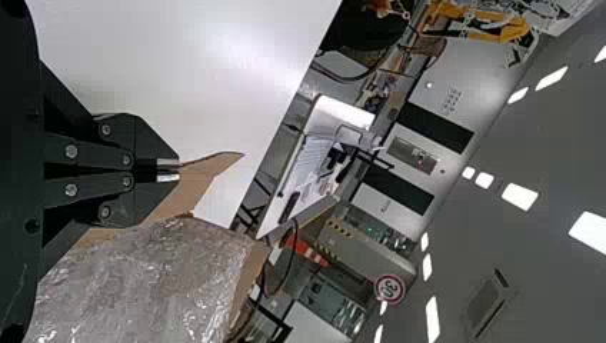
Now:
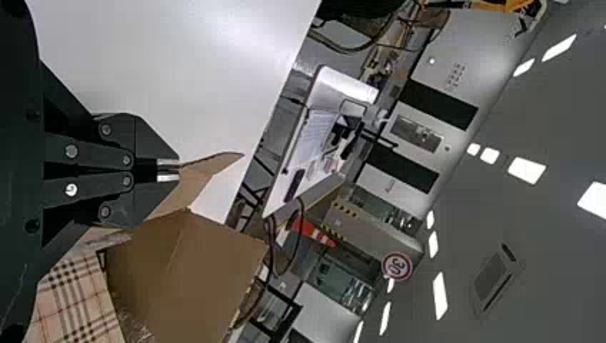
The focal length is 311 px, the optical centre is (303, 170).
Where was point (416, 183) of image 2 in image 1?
[411, 205]
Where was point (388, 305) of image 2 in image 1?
[380, 328]
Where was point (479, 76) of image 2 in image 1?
[474, 102]
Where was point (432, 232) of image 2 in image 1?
[426, 254]
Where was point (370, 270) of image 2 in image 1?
[363, 291]
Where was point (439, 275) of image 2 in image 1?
[432, 298]
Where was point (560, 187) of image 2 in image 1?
[552, 215]
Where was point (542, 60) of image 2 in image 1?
[535, 89]
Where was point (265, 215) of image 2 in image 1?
[259, 235]
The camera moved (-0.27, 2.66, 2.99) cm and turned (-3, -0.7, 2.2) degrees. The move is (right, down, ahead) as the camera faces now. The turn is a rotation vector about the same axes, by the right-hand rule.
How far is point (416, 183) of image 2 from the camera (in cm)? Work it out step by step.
Same point in image 1: (411, 205)
Lens distortion: small
Without the rotation = (411, 205) rotated by (3, 0.7, -2.2) degrees = (416, 184)
Disparity in y = 184 - 183 = 1 px, too small to triangulate
Depth ≈ 1032.4 cm
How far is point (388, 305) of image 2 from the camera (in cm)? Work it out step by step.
Same point in image 1: (380, 328)
Lens distortion: small
Without the rotation = (380, 328) rotated by (3, 0.7, -2.2) degrees = (388, 305)
Disparity in x = 388 - 388 = 0 px, too small to triangulate
Depth ≈ 836.5 cm
